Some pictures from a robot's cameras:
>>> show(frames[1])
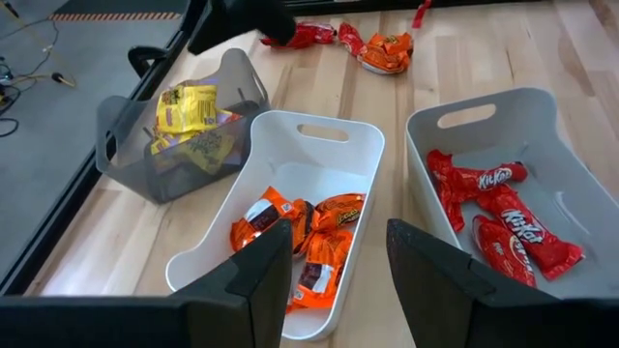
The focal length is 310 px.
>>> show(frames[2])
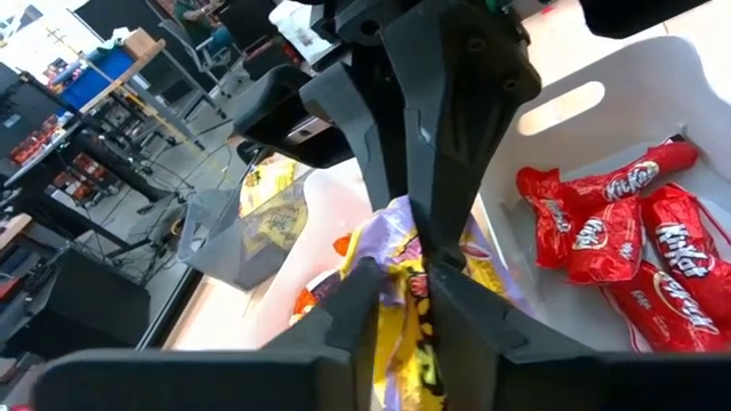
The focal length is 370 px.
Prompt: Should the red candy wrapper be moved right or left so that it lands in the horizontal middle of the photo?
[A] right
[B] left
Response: [B] left

